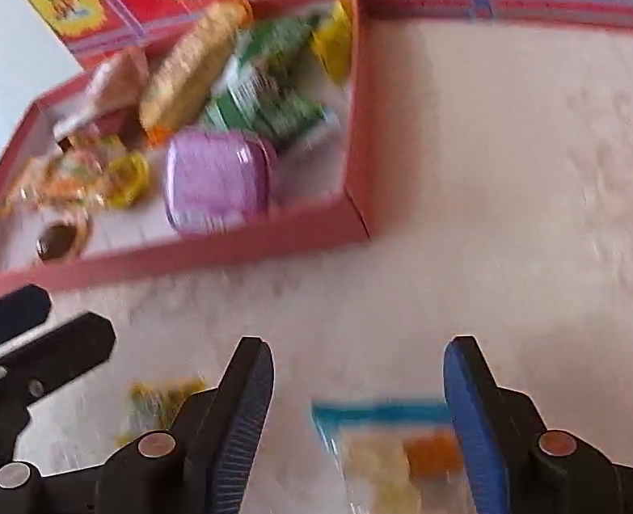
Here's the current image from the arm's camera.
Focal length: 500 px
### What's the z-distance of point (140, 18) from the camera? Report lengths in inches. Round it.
Around 14 inches.

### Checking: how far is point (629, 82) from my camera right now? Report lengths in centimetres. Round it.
Around 18 centimetres.

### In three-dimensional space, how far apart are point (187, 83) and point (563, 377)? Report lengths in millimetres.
Around 237 millimetres.

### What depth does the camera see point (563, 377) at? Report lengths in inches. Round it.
Around 5 inches.

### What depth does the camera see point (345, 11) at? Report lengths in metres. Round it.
Around 0.23 metres.

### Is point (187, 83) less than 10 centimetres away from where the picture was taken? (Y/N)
N.

